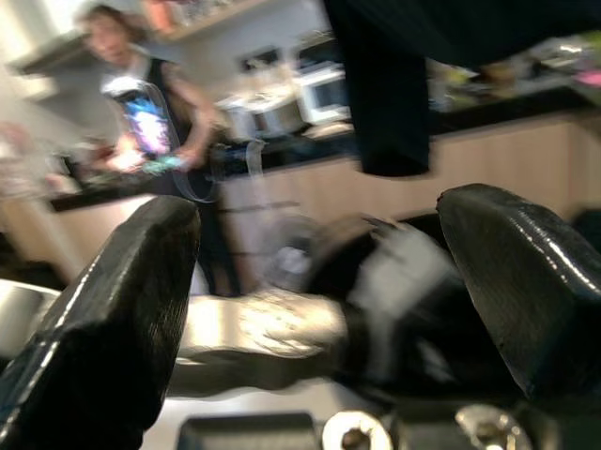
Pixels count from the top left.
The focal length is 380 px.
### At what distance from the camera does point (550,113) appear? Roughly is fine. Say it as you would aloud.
thirty-seven inches

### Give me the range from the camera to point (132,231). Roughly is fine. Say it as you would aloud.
three inches

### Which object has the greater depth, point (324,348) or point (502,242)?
point (324,348)

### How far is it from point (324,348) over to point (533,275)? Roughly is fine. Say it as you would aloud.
eight inches

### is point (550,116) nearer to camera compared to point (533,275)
no

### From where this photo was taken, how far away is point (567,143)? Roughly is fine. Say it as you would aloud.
thirty-seven inches

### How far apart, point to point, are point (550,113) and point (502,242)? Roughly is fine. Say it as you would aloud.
forty-two inches

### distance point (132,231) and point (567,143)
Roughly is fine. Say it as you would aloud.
forty-four inches

